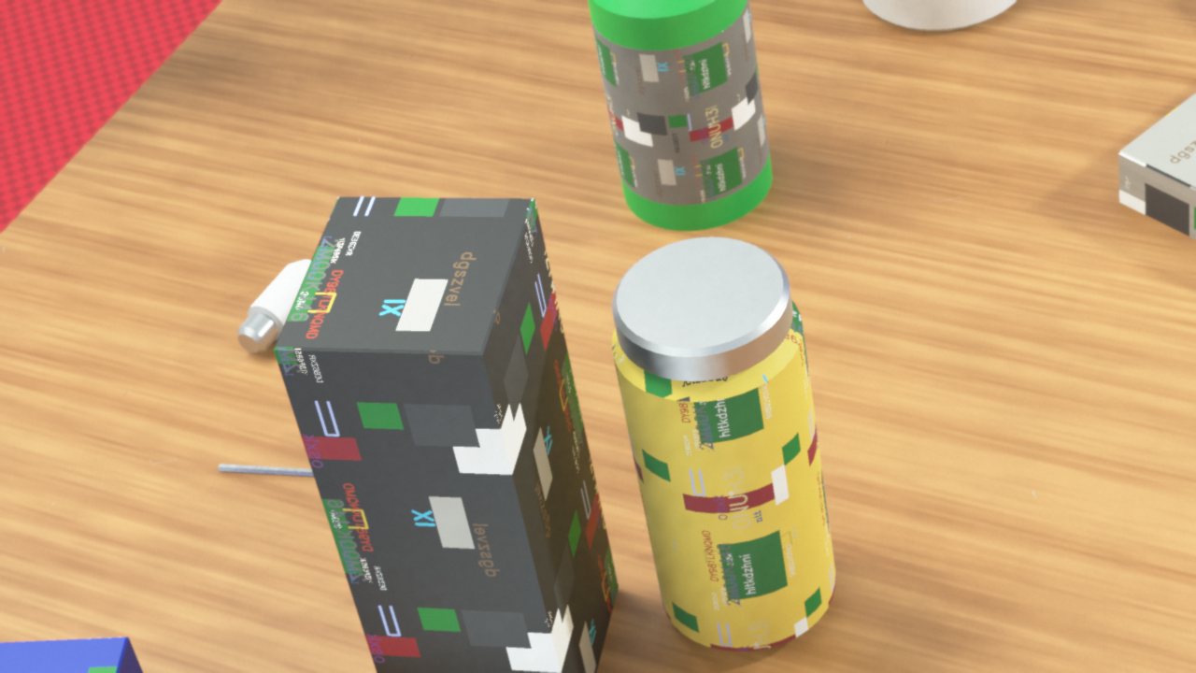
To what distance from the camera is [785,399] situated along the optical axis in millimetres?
862

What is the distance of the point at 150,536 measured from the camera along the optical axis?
1.033m

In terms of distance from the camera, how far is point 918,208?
111.2 cm

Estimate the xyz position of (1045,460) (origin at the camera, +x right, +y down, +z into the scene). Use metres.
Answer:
(0.174, 0.048, 0.988)

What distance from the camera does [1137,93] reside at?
3.769 feet

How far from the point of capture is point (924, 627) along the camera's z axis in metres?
0.935

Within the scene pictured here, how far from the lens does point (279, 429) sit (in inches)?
42.08

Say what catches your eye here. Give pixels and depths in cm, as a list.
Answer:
- plug (272, 309): 109.9 cm
- box (449, 437): 82.0 cm

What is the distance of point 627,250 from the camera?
3.680 ft

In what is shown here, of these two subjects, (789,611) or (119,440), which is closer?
(789,611)

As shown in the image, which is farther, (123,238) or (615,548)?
(123,238)

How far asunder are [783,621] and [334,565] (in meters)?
0.190

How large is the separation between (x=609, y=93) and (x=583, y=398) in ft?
0.453

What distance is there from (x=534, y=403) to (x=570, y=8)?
0.456 m

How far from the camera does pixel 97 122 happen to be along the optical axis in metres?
2.518

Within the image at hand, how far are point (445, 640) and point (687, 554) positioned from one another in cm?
9.1

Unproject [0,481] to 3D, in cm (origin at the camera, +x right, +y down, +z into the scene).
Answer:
(-25.2, 6.1, 107.1)

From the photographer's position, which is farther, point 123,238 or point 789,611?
point 123,238
